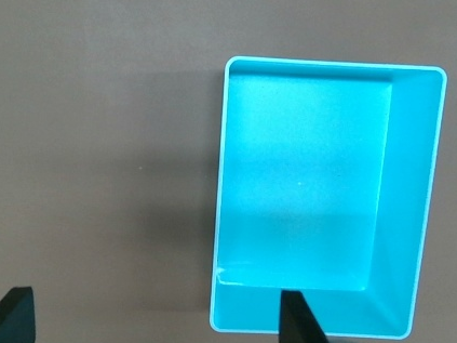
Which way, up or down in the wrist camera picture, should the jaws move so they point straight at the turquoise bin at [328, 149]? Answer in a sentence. It has to go up to point at the turquoise bin.
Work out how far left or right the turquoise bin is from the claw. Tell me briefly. Probably 7.9 inches right.
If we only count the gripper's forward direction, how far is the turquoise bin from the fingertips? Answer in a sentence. I'd say 15.5 inches.
